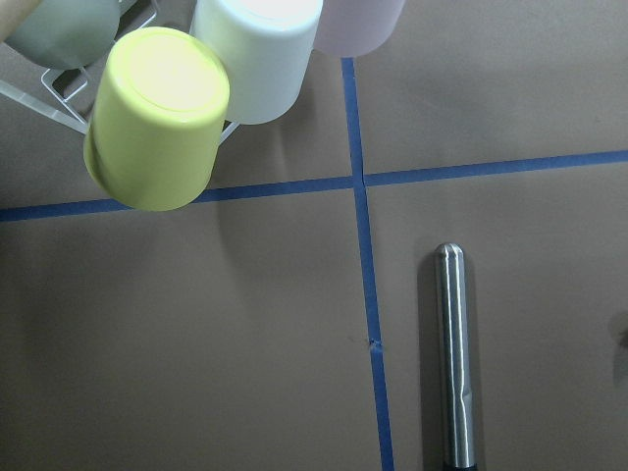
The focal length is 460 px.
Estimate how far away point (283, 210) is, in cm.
36.6
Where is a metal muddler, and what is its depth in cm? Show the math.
Position in the image: (449, 257)
Endpoints: (441, 357), (468, 356)
Span in the image = sqrt((468 - 441)^2 + (357 - 356)^2) = 27 px
True span: about 2.0 cm
Distance from the camera = focal length * true span / span in the image = 460 * 2.0 / 27 = 34.1 cm
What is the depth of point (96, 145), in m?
0.242
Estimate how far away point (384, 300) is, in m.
0.369
